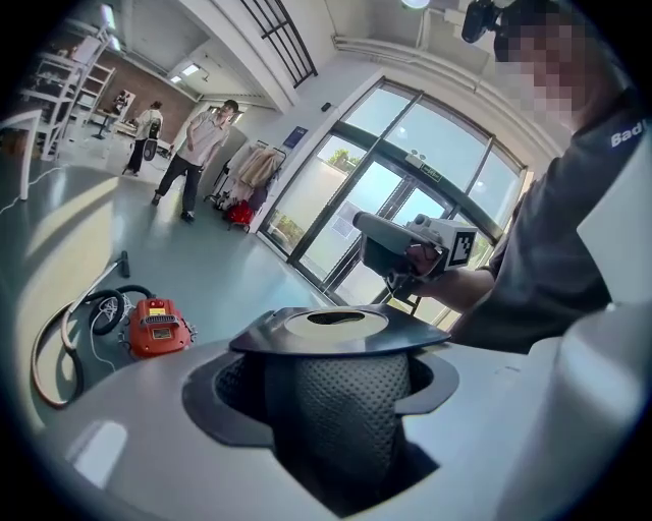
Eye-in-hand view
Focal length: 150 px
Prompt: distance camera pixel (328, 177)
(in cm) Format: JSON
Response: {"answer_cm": 254.8}

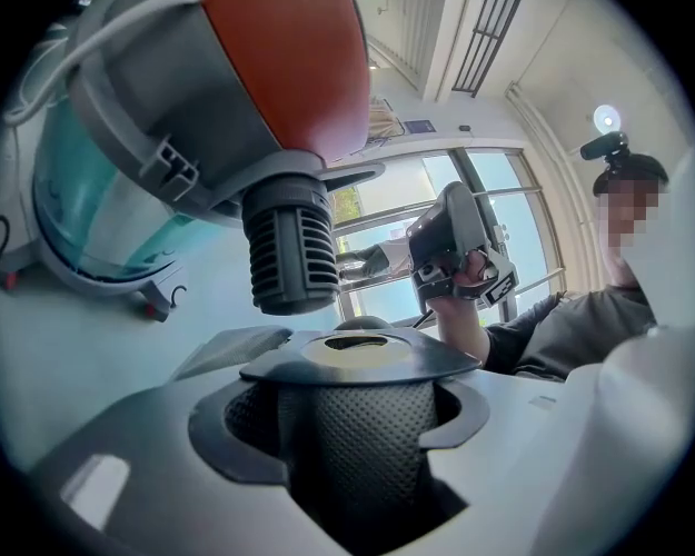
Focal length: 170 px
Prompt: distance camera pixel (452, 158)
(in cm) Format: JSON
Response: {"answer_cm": 227.5}

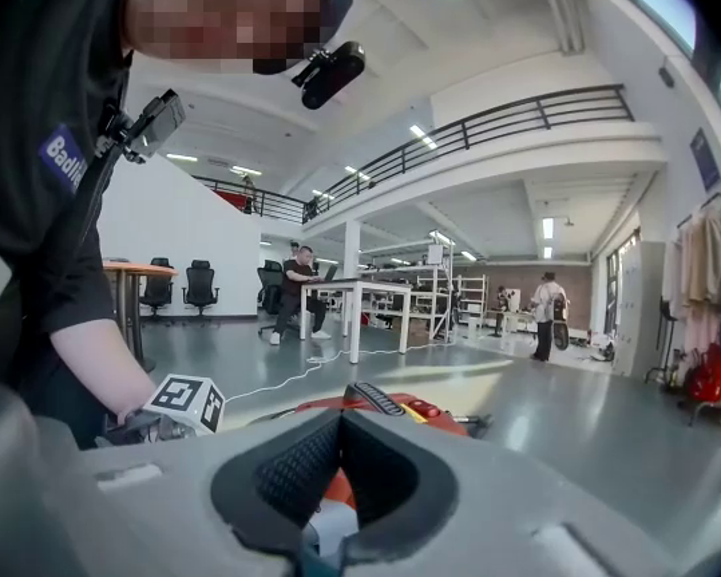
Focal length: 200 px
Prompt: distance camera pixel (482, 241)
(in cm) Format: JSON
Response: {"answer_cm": 569.5}

